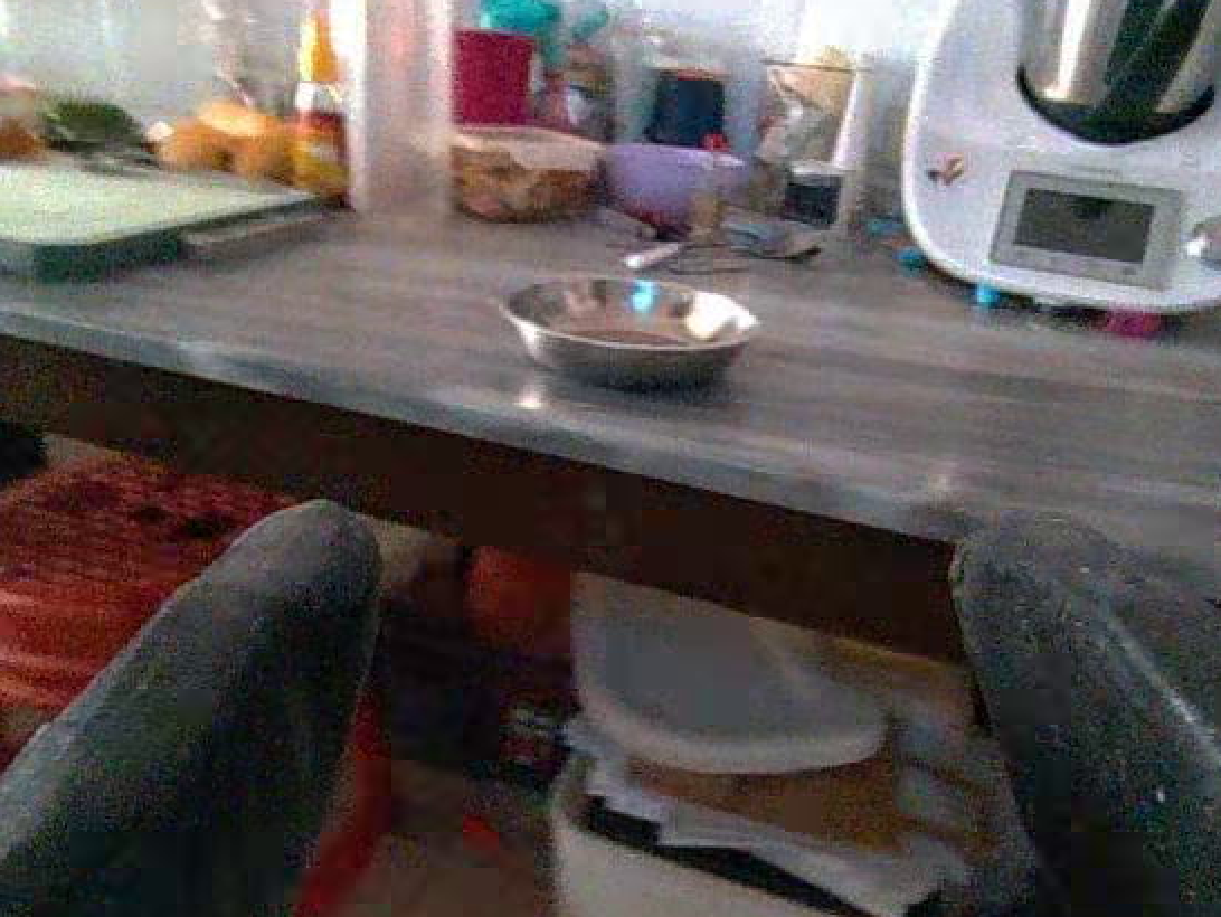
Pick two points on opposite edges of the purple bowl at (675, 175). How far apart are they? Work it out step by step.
Physical size ≈ 6.9 cm
Endpoints: (671, 225), (678, 149)
Apparent size = sqrt((678 - 671)^2 + (225 - 149)^2) = 76 px
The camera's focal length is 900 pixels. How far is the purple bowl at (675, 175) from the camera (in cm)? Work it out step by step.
Distance from the camera = focal length * physical size / apparent size = 900 * 6.9 / 76 = 81.7 cm
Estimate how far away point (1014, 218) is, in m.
0.65
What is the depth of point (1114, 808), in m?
0.07
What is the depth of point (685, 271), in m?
0.68
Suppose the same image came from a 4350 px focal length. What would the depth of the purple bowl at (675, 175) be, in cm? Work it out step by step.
Distance from the camera = focal length * physical size / apparent size = 4350 * 6.9 / 76 = 394.9 cm
